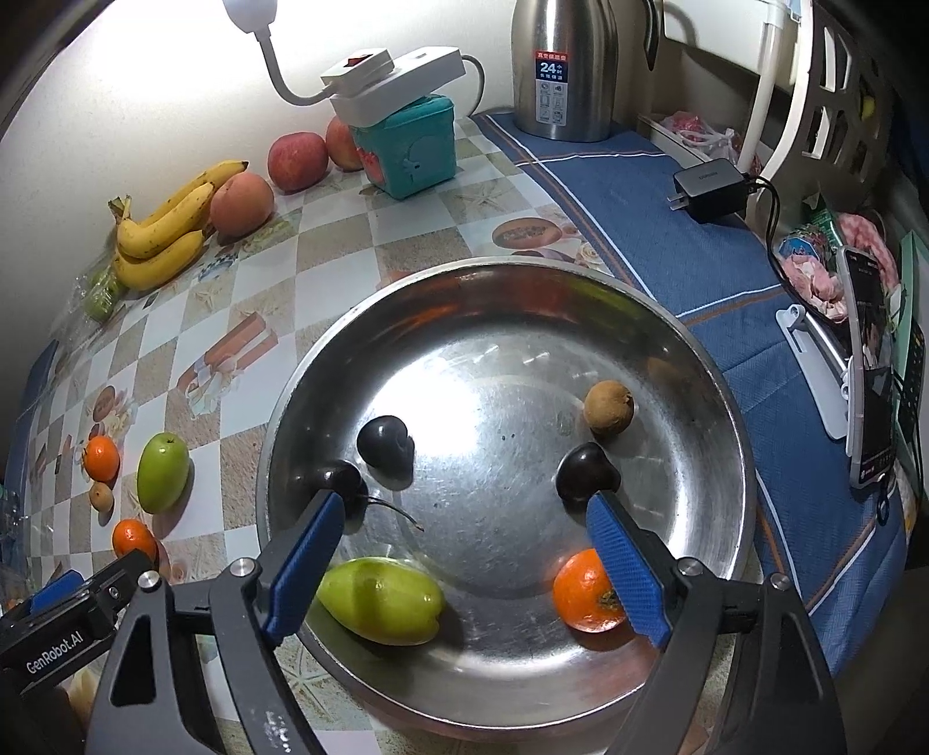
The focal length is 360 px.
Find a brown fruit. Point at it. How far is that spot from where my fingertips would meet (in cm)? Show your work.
Where the fingertips would meet: at (465, 497), depth ≈ 12.9 cm
Brown fruit: at (608, 405), depth ≈ 15.7 cm
Forward = object depth - fingertip depth = 15.7 - 12.9 = 2.8 cm
Right of the fingertips ≈ 6.7 cm
Down from the fingertips ≈ -3.4 cm
Straight-line distance = √(forward² + right² + down²) = √(2.8² + 6.7² + (-3.4)²) = 8.0 cm
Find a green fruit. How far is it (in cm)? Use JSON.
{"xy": [385, 601], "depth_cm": 11.7}
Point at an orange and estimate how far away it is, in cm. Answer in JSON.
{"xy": [588, 604], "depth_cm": 11.4}
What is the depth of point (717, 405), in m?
0.142
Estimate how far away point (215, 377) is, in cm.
21.7
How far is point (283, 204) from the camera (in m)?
0.317
